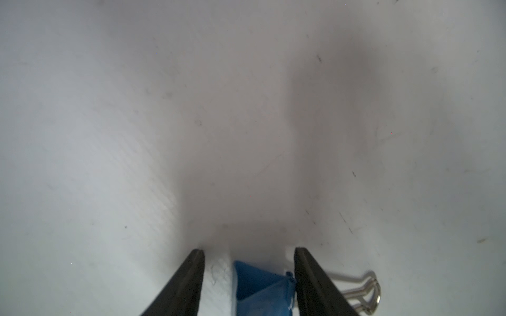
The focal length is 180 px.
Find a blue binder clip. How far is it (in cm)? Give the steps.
Position in the image: (266, 290)
Edges: (237, 288), (295, 288)
Span in pixels = 295 - 237 = 58 px
Physical span ≈ 2.8 cm
Distance from the camera = focal length · physical span / span in pixels = 180 · 2.8 / 58 = 8.7 cm
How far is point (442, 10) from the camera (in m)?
0.089
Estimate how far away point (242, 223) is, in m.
0.091
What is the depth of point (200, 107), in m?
0.082
